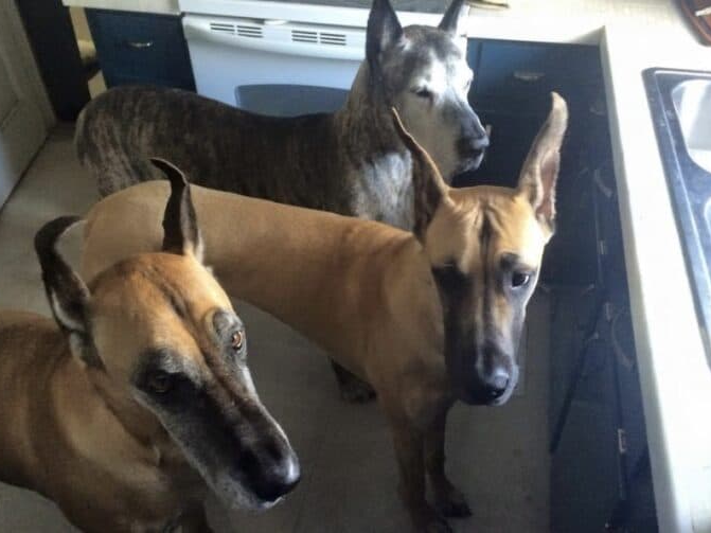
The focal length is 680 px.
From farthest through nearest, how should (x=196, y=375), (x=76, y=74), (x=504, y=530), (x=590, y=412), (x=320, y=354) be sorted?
(x=76, y=74)
(x=320, y=354)
(x=504, y=530)
(x=590, y=412)
(x=196, y=375)

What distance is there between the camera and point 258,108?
2.32 metres

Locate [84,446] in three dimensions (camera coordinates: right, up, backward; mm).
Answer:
(-500, -332, -1264)

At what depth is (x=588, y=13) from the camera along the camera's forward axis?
5.97ft

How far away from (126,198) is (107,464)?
0.64 m

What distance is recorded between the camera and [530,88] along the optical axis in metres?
1.95

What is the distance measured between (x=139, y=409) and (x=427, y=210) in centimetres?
62

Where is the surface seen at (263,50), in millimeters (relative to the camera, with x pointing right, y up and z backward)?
(-268, 628, -1989)

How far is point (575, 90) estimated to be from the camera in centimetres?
193

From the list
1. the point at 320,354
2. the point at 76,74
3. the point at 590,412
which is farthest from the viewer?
the point at 76,74

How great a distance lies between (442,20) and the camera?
5.86ft

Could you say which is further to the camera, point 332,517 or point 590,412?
point 332,517

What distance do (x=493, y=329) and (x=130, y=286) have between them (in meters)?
0.61

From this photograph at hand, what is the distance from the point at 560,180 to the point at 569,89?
0.95ft

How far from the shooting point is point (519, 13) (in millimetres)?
1844

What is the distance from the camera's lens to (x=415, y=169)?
4.13 ft

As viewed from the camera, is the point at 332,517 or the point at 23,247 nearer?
the point at 332,517

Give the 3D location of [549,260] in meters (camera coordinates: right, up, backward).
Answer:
(0.63, 0.02, -2.21)

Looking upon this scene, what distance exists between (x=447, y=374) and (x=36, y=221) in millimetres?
1906

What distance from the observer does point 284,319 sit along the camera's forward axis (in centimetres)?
170

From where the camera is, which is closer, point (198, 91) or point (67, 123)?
point (198, 91)

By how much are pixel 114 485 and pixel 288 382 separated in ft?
2.79

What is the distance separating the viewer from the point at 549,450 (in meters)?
1.90
